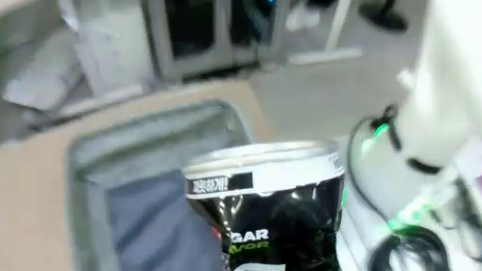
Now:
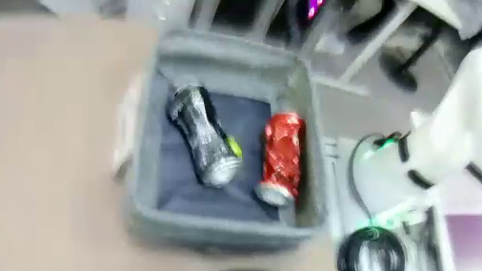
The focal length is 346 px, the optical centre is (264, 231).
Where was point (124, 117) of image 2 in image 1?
hidden
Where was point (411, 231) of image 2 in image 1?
[443, 215]
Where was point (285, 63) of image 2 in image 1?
[213, 112]
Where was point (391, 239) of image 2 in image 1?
[422, 236]
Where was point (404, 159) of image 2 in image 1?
[398, 149]
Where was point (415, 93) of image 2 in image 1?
[407, 33]
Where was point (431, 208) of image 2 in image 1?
[459, 178]
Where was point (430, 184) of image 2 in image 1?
[438, 168]
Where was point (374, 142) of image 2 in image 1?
[371, 125]
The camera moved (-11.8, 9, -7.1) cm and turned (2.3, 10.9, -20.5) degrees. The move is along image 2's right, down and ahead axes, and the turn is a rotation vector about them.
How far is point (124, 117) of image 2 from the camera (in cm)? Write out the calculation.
Same point in image 1: hidden, so can't triangulate
Depth by eye ≈ 42.1 cm
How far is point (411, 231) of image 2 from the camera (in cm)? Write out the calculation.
Same point in image 1: (443, 215)
Lens distortion: too large to triangulate
Depth by eye ≈ 72.0 cm
